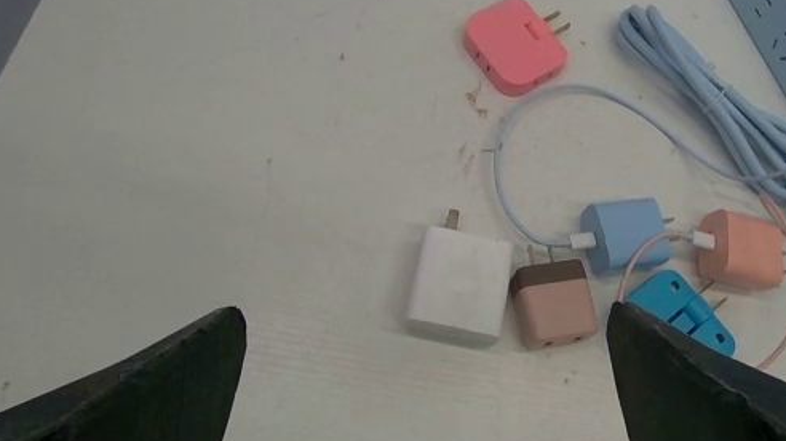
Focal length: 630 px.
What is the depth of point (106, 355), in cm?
33.6
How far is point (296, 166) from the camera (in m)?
0.390
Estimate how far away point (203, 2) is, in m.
0.426
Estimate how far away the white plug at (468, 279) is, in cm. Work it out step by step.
Actual size ≈ 5.0 cm
Endpoints: (417, 268), (506, 288)
Size in the image = sqrt((506 - 417)^2 + (288 - 268)^2) = 91 px
Depth = focal length * actual size / size in the image = 630 * 5.0 / 91 = 34.6 cm
